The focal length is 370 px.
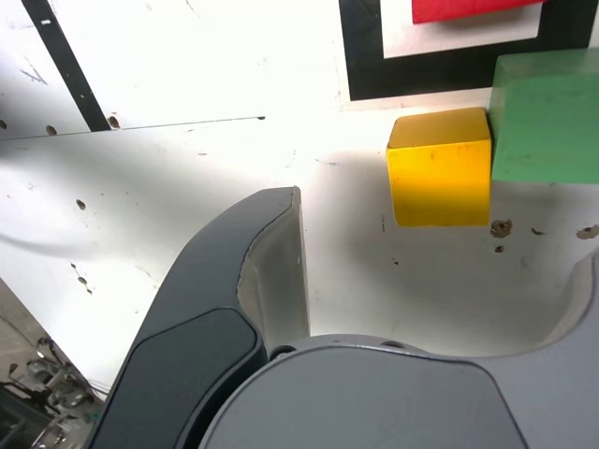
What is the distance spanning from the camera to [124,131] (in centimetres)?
24.9

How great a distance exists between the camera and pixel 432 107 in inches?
6.91

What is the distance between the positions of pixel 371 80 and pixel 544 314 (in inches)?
6.96

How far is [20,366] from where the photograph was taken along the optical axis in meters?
2.356

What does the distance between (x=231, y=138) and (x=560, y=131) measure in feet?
0.541

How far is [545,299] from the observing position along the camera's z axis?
216 mm

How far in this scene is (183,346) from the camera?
69mm

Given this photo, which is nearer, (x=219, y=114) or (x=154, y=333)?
(x=154, y=333)

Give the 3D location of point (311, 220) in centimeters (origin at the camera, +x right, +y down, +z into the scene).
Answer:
(1.0, -0.3, 24.0)

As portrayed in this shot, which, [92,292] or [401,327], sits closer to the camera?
[401,327]

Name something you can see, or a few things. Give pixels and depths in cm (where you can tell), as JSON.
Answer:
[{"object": "straight black strip", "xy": [65, 65], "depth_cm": 23.3}, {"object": "yellow cube", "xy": [441, 169], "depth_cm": 15.1}, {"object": "green cube", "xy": [548, 116], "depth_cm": 12.8}, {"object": "red cube", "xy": [472, 8]}]

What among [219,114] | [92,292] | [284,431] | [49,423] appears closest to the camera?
[284,431]

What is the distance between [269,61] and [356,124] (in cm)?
5.6

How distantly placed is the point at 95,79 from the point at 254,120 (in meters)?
0.110

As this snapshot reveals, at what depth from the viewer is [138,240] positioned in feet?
1.037

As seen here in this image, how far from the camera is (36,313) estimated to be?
19.19 inches

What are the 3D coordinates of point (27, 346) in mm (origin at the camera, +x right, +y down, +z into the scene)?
(-1790, 809, 2407)

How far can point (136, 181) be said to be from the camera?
0.273 metres
